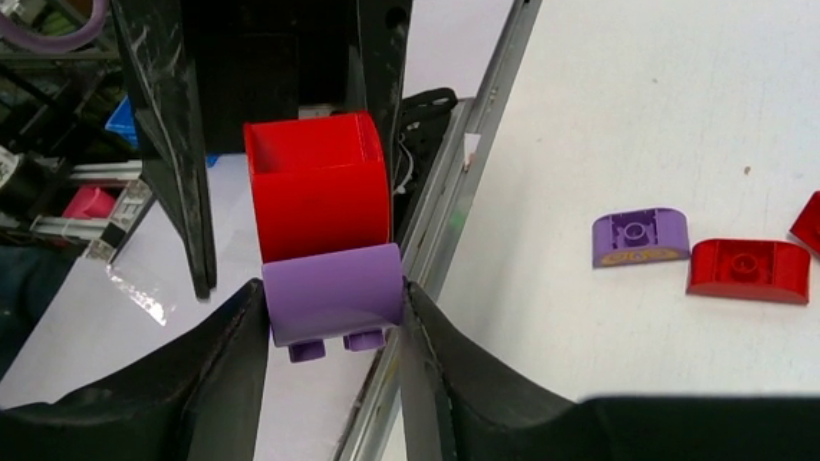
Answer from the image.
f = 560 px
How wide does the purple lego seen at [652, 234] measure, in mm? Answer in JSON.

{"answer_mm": 37}

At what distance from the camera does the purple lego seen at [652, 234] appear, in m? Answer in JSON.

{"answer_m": 0.390}

